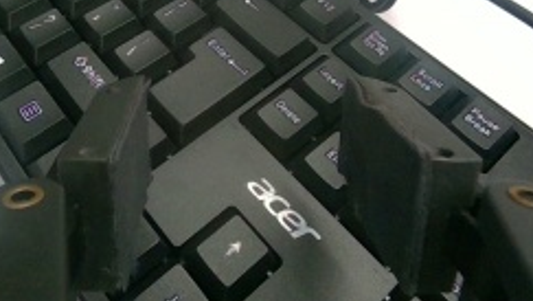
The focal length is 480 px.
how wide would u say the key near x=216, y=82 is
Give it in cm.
About 2.0 cm across.

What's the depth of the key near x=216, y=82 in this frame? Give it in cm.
Somewhere near 14.5 cm.

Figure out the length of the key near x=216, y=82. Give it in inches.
I'd guess 1.4 in.

